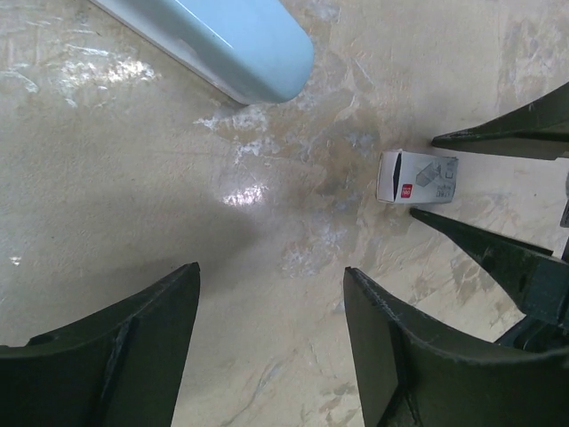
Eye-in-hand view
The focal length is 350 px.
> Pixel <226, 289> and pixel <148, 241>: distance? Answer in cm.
Somewhere around 4.7 centimetres.
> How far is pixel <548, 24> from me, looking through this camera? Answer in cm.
Its depth is about 27.5 centimetres.
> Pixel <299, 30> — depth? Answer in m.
Estimated at 0.125 metres.
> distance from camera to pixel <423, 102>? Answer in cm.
I'd say 22.1 centimetres.
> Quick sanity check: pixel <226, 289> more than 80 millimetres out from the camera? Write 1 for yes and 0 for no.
1
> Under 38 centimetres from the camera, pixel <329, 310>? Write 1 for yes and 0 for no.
1
